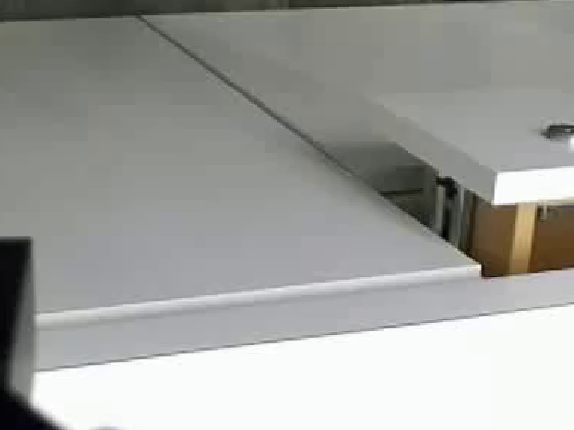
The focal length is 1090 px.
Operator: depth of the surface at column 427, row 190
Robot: 72.6 centimeters
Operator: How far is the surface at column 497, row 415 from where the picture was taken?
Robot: 61.4 centimeters
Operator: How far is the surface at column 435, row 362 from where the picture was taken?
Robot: 58.4 centimeters
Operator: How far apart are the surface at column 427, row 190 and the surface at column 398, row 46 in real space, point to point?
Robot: 44.5 centimeters
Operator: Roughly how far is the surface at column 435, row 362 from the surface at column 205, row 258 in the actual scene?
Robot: 13.6 centimeters
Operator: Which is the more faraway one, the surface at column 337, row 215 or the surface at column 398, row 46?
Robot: The surface at column 398, row 46
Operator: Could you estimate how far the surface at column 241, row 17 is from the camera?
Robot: 127.2 centimeters
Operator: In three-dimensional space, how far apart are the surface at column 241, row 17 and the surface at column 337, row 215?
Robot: 63.3 centimeters
